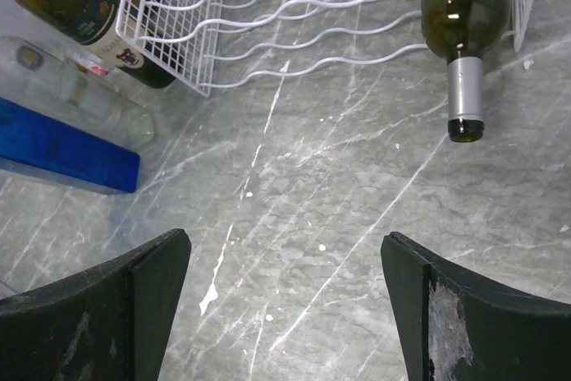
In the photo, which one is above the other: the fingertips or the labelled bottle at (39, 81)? the labelled bottle at (39, 81)
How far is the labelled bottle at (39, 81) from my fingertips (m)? 0.441 metres
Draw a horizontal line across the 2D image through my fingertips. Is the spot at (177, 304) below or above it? below
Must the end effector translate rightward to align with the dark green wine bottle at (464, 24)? yep
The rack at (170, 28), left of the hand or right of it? left
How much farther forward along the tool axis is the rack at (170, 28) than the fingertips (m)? 0.355 metres
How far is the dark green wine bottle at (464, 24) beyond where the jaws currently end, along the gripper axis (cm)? 22.8 centimetres
